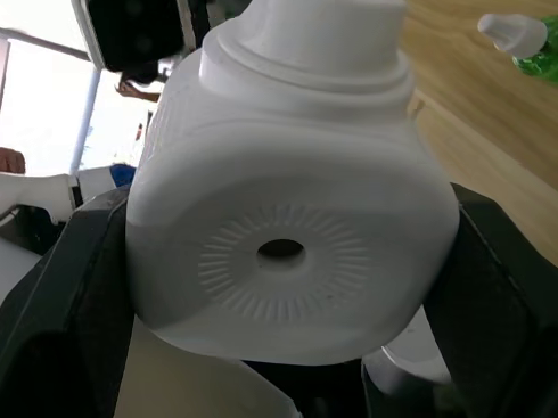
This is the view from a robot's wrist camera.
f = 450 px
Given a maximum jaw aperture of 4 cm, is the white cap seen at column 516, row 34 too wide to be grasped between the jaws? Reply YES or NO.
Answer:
NO.
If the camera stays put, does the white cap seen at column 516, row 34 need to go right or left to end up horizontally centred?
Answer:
Left.
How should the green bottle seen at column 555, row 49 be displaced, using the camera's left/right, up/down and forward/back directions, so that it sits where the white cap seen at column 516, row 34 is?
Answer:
Left: 3.1 cm, then up: 0.9 cm, then back: 0.5 cm.
